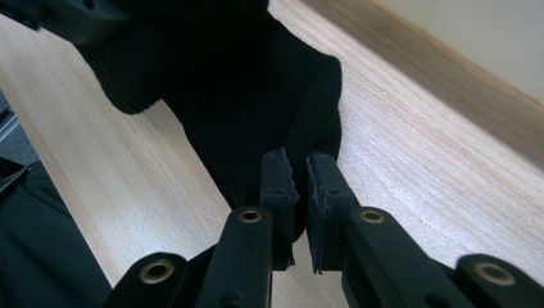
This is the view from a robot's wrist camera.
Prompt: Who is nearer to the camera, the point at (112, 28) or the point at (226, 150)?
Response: the point at (112, 28)

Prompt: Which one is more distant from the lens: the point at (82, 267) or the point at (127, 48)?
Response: the point at (82, 267)

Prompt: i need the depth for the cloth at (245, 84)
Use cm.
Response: around 14.5 cm

